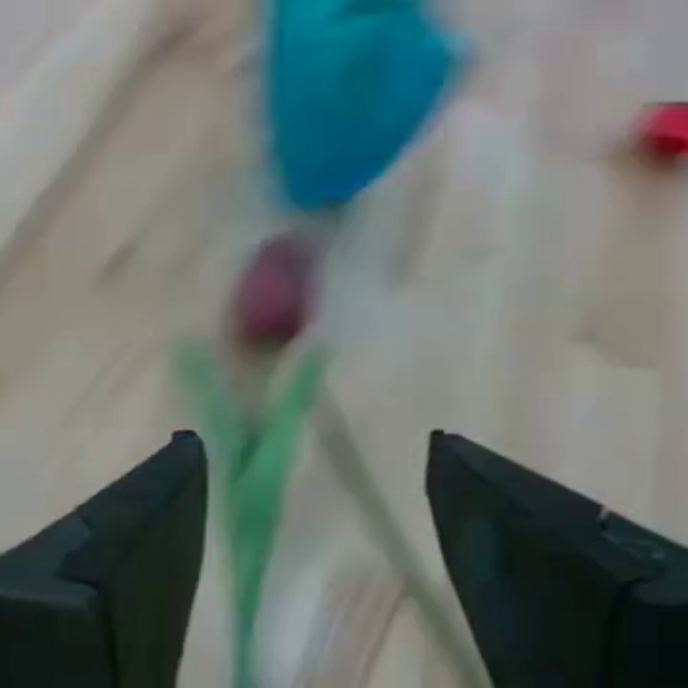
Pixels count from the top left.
Q1. Approach-axis distance from fingertips to the maroon tulip @ (276,289), please. No need to be exact.
A1. 0.15 metres.

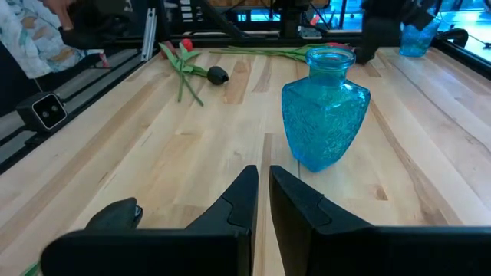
Q2. Approach-axis distance from fingertips to the blue vase, please. No need to be exact.
A2. 0.12 metres.

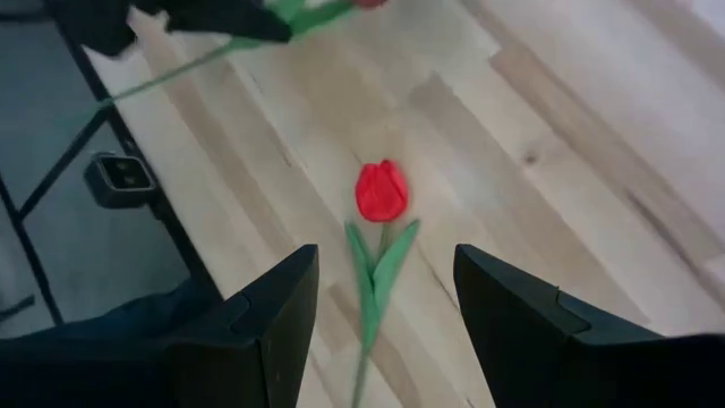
Q3. Approach-axis distance from fingertips to the red tulip, please. No need to be exact.
A3. 0.16 metres.

